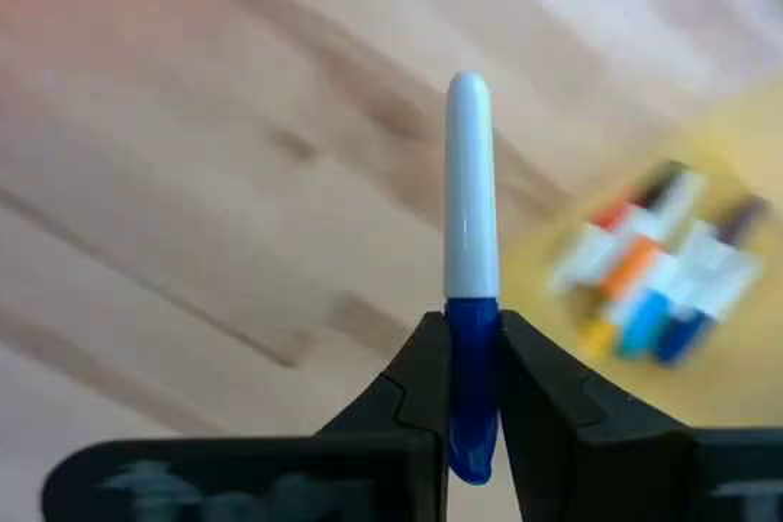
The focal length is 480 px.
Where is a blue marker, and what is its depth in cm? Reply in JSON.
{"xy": [471, 251], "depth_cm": 10.0}
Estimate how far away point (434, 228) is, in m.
0.226
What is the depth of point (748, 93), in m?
0.282
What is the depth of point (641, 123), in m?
0.260
